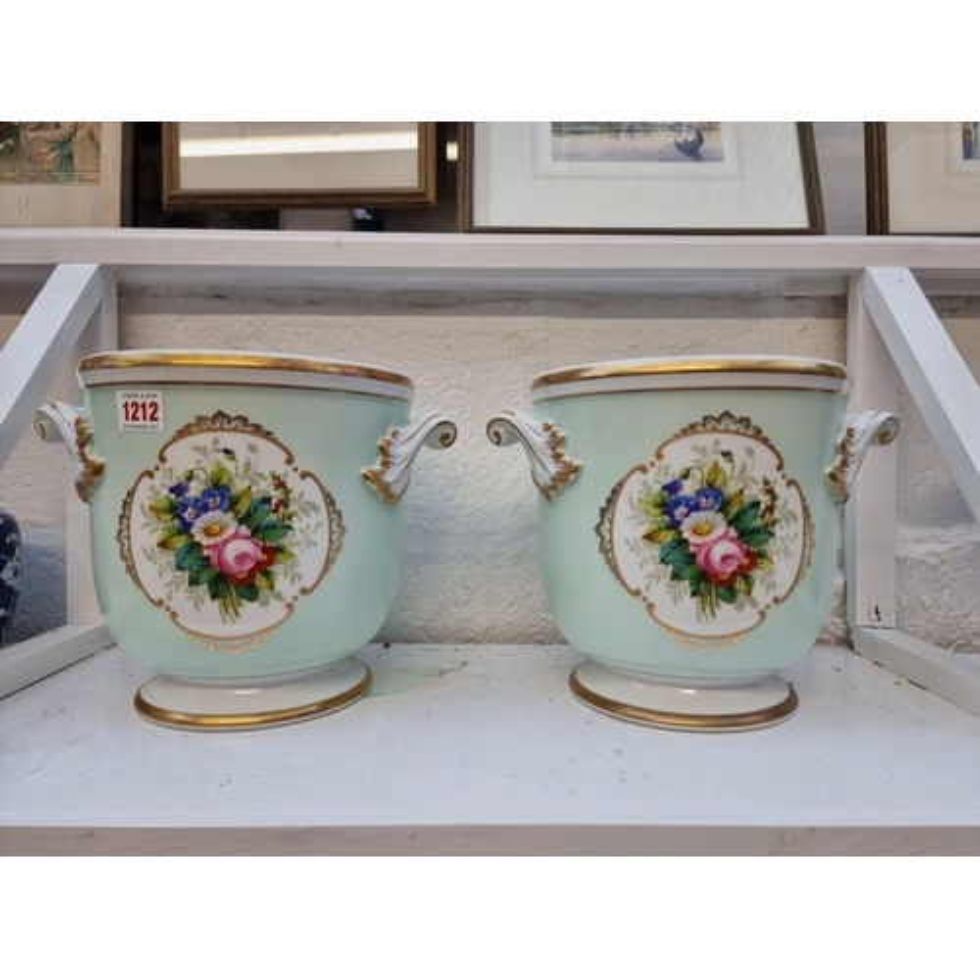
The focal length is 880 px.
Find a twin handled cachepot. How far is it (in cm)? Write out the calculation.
Location: (244, 524)
Edge pixels: (216, 351), (275, 724)
Span in the image = √((275 − 216)² + (724 − 351)²) = 378 px
Physical span ≈ 23.7 cm
Depth = focal length × physical span / span in the image = 880 × 23.7 / 378 = 55.2 cm
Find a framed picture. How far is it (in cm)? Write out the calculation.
Location: (639, 177)
Edge pixels: (463, 173), (816, 181)
Span in the image = √((816 − 463)² + (181 − 173)²) = 353 px
Physical span ≈ 29.5 cm
Depth = focal length × physical span / span in the image = 880 × 29.5 / 353 = 73.5 cm
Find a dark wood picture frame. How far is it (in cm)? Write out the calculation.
Location: (653, 228)
Edge pixels: (457, 200), (822, 200)
Span in the image = 822 − 457 = 365 px
Physical span ≈ 30.1 cm
Depth = focal length × physical span / span in the image = 880 × 30.1 / 365 = 72.6 cm
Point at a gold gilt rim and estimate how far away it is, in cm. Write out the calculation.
Location: (236, 363)
Edge pixels: (83, 359), (408, 379)
Span in the image = √((408 − 83)² + (379 − 359)²) = 326 px
Physical span ≈ 19.9 cm
Depth = focal length × physical span / span in the image = 880 × 19.9 / 326 = 53.7 cm
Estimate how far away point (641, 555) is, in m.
0.559
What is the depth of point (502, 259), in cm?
69.6
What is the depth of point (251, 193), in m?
0.741
